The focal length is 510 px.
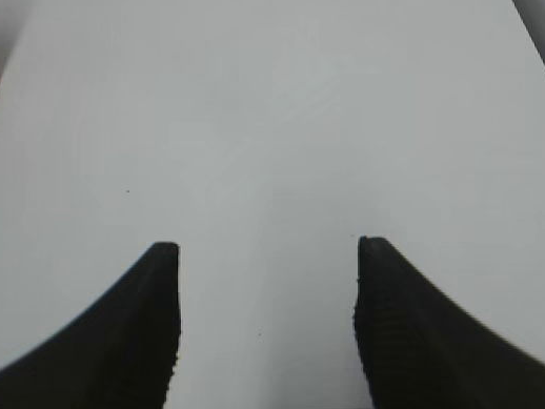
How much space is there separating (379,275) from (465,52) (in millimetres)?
454

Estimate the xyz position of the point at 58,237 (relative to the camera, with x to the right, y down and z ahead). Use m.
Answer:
(-0.157, 0.024, 0.385)

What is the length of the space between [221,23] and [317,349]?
34.1cm

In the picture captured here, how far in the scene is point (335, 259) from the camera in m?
0.373

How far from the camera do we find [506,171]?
1.355 ft

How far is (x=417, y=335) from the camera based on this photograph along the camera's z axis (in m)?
0.082

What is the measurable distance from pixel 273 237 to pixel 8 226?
19.6cm

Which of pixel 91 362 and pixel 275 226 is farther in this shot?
pixel 275 226

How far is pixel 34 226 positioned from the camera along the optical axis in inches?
15.32

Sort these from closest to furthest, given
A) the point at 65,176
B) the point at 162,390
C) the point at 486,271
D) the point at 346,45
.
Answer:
the point at 162,390 → the point at 486,271 → the point at 65,176 → the point at 346,45

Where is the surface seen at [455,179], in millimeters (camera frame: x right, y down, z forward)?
(145, -20, 410)

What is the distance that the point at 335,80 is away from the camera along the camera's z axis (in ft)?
1.548

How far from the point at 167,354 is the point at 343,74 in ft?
1.334

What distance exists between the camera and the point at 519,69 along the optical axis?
0.477 metres

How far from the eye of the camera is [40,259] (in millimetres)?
375

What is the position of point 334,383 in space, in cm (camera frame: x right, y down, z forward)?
(3.8, 11.0, 32.7)

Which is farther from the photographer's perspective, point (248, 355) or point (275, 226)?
point (275, 226)

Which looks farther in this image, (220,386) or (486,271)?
(486,271)

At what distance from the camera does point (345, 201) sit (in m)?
0.399

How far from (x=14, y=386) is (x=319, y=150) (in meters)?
0.371

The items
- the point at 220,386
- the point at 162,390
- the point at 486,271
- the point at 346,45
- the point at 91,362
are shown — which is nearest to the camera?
the point at 91,362

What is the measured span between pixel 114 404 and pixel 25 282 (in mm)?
328

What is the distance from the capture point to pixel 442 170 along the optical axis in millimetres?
414
